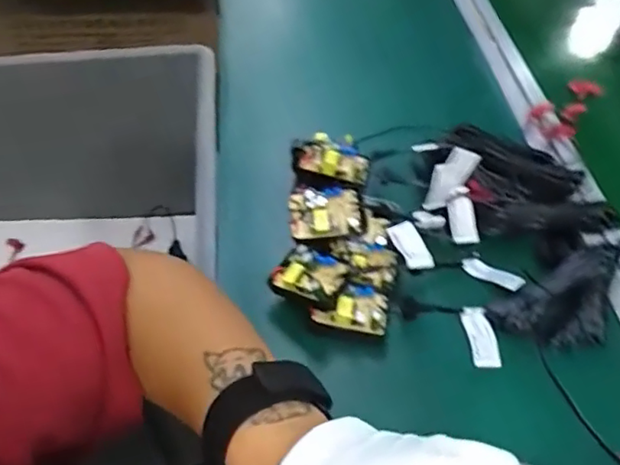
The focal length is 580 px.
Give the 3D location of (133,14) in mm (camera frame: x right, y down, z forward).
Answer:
(-377, -466, 1222)

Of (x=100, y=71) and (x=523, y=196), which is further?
(x=100, y=71)

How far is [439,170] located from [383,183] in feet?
0.16

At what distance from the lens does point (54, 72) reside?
68.5 centimetres

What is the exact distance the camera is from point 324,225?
0.44 metres

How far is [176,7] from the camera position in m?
1.21

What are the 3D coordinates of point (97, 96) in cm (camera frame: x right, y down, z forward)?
(-26.7, -17.1, 71.8)

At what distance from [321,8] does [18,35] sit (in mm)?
739

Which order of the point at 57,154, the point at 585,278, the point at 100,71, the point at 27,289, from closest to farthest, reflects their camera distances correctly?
the point at 27,289, the point at 585,278, the point at 100,71, the point at 57,154

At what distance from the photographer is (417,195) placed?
0.48 metres

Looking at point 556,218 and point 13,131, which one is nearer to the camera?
point 556,218

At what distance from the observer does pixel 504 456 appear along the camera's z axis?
23.6 cm

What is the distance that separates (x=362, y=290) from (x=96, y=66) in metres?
0.45

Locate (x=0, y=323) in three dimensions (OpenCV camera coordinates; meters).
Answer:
(-0.142, 0.042, 0.260)

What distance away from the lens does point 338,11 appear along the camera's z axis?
3.665 ft

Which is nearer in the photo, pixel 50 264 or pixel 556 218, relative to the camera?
pixel 50 264

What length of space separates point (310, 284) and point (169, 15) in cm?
101.0

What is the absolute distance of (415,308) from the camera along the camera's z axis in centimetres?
42.3

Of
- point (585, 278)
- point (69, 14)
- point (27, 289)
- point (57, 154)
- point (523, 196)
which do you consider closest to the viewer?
point (27, 289)

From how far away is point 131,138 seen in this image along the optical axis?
778 mm

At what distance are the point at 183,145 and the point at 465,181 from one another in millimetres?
452

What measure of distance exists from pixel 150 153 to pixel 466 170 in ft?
1.61

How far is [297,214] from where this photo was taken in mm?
447
